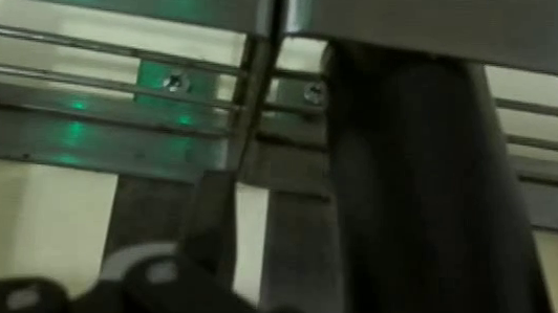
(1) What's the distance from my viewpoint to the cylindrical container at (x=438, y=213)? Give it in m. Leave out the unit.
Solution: 0.143
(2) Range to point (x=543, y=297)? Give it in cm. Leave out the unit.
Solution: 14.0
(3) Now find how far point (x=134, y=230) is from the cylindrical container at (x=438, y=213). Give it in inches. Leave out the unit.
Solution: 4.3
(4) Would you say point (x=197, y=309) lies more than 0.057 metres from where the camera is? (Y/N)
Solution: Y
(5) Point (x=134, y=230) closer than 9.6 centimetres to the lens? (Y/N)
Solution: N
